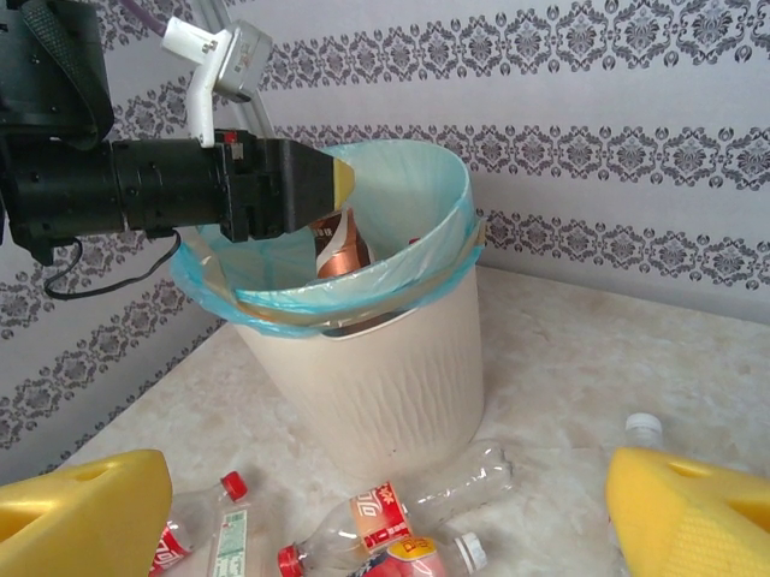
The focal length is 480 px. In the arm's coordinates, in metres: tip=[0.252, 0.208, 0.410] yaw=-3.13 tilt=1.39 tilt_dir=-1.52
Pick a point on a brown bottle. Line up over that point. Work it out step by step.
Brown bottle: at (341, 242)
Going straight down, the gripper lands: below the picture
Offset right in the picture: about -0.059 m
Offset up in the picture: about 0.278 m
Picture right, in the arm's axes = (cos(yaw), sin(yaw)) = (cos(-3.13), sin(-3.13)) = (-1.000, -0.012)
Picture up, in the arm's axes = (-sin(yaw), cos(yaw)) = (0.012, -1.000)
Move = offset right * picture right + offset up * picture up = -0.059 * (-1.000, -0.012) + 0.278 * (0.012, -1.000) = (0.062, -0.277) m
New position = tip + move = (0.252, 0.208) + (0.062, -0.277) = (0.314, -0.069) m
Distance to move = sqrt(0.062^2 + (-0.277)^2) = 0.284 m
Already lined up (within 0.02 m)? 0.284 >= 0.02, so no
